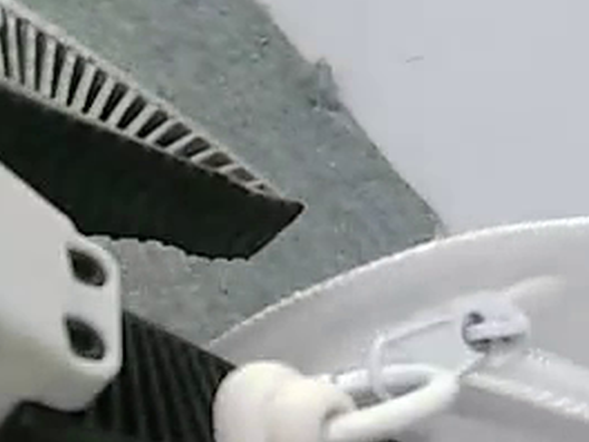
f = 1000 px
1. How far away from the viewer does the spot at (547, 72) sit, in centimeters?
50.4 cm
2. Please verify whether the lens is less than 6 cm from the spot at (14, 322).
No
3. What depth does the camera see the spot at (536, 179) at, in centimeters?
51.0 cm
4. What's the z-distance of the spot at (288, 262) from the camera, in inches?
18.0 in
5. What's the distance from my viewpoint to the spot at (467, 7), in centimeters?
53.4 cm
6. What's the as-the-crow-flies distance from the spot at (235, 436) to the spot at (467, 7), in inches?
17.7 in
